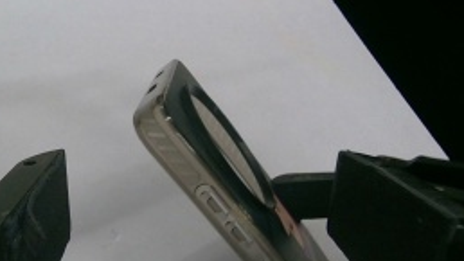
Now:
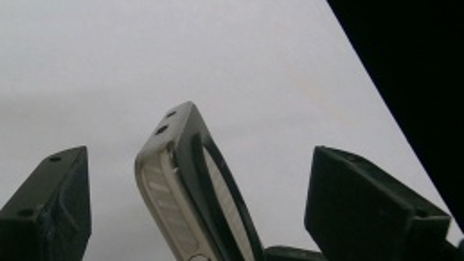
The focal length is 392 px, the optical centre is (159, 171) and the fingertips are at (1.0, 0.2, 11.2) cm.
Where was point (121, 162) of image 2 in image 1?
[123, 122]
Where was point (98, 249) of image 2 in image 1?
[110, 206]
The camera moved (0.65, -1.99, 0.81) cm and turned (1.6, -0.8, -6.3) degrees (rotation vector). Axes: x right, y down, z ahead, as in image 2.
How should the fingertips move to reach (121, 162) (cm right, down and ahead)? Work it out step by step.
Match in image 1: (123, 122)
Lens distortion: small
Without the rotation = (123, 122) rotated by (-1.6, 0.8, 6.3) degrees = (134, 130)
Parallax in y = 130 − 162 = -32 px
Pixels from centre = 130 − 171 = -41 px
Depth = (focal length × move down − pixels from centre × move ahead) / parallax = (392 × (-1.99) − (-41) × 0.81) / (-32) = (-780.08 − (-33.21)) / (-32) = -746.87 / (-32) = 23.3 cm
Right of the camera = (x − centre x) × depth / focal length = (121 − 159) × 23.3 / 392 = -2.3 cm
Down from the camera = (y − centre y) × depth / focal length = (162 − 171) × 23.3 / 392 = -0.5 cm
Offset = (right, down, depth) − fingertips = (-2.3, -0.5, 23.3) − (1.0, 0.2, 11.2) = (-3.3, -0.7, 12.1) cm
Between the fingers? no
